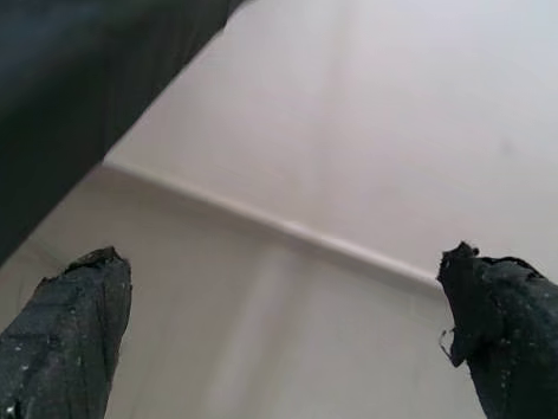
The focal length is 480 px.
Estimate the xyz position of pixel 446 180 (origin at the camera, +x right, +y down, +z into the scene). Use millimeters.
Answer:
(290, -50, 852)

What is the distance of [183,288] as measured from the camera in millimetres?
844

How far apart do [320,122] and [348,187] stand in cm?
14.1

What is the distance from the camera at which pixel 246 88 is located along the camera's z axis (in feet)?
2.591

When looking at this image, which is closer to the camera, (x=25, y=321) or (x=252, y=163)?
(x=25, y=321)

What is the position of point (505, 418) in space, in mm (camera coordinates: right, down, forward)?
(37, 34, 81)

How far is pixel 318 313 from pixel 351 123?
355mm

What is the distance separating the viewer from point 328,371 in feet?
2.791

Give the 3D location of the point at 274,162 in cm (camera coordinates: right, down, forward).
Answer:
(-0.8, -8.4, 86.9)

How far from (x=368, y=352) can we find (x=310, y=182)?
33.0 centimetres

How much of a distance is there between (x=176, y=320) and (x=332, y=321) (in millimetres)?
292

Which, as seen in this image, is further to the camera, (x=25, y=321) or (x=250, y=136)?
(x=250, y=136)

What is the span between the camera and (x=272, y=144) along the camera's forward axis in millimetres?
847

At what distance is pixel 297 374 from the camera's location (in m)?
0.832

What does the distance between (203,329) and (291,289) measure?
0.189 metres

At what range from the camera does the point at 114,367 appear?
0.291 ft

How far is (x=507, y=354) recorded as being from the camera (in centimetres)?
8.0

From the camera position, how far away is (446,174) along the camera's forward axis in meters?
0.846

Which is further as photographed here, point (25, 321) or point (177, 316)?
point (177, 316)

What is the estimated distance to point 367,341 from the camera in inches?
35.61

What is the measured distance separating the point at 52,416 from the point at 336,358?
2.784 feet
